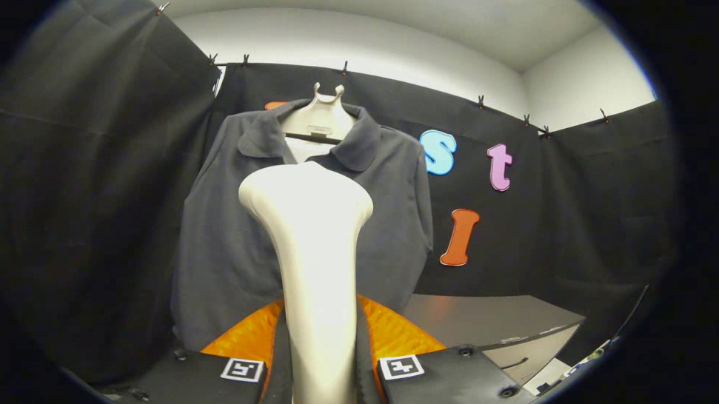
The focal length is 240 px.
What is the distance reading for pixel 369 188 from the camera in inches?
16.54

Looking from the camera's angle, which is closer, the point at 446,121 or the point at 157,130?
the point at 157,130

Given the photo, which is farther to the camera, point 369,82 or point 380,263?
point 369,82

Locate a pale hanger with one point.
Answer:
[321, 117]

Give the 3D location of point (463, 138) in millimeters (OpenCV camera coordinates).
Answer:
(588, -392, 1216)

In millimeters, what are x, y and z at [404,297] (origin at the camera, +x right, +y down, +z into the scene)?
(83, 188, 388)

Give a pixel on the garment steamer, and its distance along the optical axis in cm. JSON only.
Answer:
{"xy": [311, 248], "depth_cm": 11.6}

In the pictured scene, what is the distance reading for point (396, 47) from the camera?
1927 mm

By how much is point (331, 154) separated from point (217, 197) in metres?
0.220

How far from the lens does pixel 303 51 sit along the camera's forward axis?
69.73 inches

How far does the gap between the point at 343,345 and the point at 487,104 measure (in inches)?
66.46

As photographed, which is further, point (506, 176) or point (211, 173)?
point (506, 176)

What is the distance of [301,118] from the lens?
1.484 feet

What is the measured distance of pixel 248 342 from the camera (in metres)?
0.078

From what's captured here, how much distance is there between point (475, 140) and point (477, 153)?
8.5 centimetres

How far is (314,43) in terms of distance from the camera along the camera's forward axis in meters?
1.803

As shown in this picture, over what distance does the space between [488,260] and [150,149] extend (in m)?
1.710

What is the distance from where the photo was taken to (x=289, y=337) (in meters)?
0.092

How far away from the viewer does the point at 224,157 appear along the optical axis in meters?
0.392
